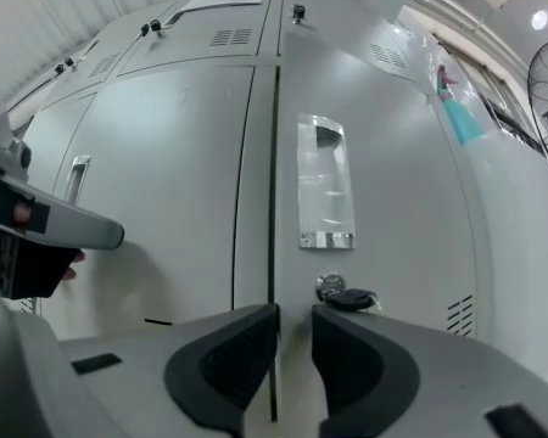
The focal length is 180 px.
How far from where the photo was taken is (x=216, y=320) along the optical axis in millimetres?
83

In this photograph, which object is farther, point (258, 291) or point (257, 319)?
point (258, 291)

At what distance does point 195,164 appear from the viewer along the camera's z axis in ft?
0.590

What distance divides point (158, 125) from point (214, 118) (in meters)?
0.073

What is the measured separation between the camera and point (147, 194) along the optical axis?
17.4cm

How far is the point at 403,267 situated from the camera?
0.131m

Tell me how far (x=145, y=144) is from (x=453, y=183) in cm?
37.3

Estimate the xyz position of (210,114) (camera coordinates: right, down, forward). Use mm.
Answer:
(-77, -121, 195)

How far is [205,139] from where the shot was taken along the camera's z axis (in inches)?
7.35

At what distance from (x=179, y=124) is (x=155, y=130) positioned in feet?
0.108

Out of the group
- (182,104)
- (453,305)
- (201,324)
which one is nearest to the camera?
(201,324)

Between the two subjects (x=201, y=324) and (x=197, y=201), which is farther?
(x=197, y=201)

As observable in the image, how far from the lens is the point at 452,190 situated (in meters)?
0.155

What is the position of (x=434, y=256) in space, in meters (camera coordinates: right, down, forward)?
(0.150, 0.037, 0.134)

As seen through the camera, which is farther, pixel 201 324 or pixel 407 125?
pixel 407 125

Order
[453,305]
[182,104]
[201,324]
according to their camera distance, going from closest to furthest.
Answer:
[201,324]
[453,305]
[182,104]

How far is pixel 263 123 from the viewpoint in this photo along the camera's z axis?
0.623ft

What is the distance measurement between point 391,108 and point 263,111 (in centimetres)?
14.9

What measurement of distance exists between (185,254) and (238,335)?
0.362 feet

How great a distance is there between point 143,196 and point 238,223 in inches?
4.29

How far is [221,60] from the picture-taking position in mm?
221

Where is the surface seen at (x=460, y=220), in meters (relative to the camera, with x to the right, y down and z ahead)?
(0.208, 0.003, 0.145)

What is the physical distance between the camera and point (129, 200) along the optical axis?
173 millimetres
